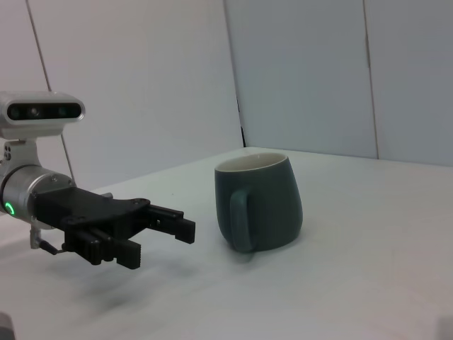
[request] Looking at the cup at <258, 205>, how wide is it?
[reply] Just about 9.1 cm.
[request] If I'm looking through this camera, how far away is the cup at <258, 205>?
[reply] Maybe 43.8 cm.
